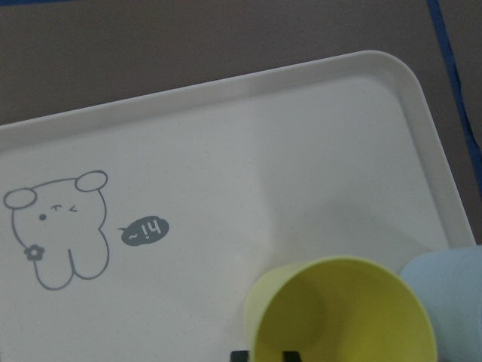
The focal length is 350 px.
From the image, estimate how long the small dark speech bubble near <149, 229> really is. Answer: around 2.8 centimeters
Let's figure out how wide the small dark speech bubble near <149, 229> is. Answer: around 1.5 centimeters
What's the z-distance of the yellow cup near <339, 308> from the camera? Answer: around 20.2 centimeters
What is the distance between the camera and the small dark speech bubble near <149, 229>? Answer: around 21.4 centimeters
